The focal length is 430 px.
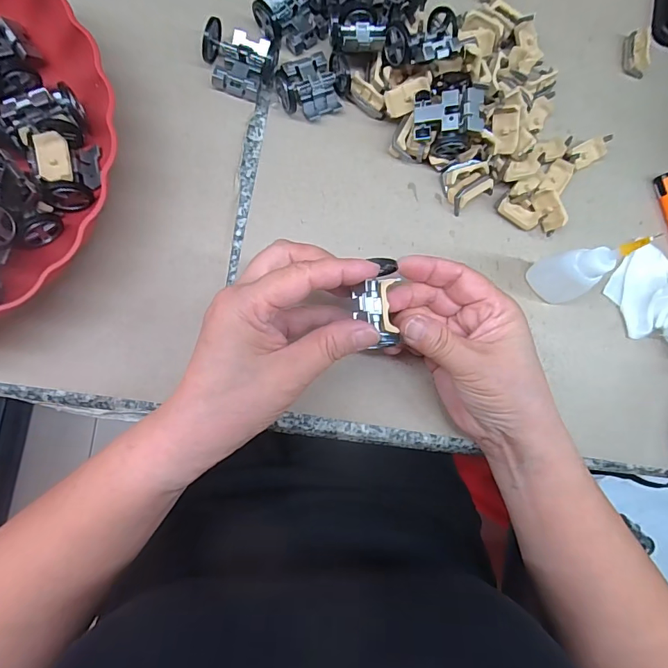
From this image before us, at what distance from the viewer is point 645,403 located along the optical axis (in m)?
0.326

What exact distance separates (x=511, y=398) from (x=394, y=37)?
9.97 inches

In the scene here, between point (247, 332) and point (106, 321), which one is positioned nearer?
point (247, 332)

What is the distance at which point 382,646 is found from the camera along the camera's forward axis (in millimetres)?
191

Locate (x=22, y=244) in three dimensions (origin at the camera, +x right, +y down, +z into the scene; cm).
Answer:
(-19.0, -5.4, 26.3)

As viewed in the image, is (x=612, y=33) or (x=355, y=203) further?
(x=612, y=33)

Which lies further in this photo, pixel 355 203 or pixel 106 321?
pixel 355 203

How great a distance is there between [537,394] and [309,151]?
226mm

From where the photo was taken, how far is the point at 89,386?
0.276 metres

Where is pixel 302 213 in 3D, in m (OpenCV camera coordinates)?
(-0.023, -0.086, 0.307)

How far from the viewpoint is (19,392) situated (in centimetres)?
27.3

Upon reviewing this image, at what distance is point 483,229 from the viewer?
1.070 feet

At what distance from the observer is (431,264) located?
261mm

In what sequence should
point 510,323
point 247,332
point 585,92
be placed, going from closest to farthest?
point 247,332, point 510,323, point 585,92

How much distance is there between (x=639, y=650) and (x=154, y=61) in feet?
1.631

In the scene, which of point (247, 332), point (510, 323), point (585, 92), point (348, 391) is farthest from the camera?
point (585, 92)

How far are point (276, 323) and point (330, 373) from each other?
6.3 centimetres

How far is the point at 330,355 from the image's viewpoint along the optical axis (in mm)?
222

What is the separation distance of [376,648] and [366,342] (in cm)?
13.8

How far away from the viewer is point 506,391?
24.2 cm

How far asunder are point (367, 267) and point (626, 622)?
0.267 metres

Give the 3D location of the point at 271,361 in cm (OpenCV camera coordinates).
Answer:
(-3.0, 1.3, 20.8)

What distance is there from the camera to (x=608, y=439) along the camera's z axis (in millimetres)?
321
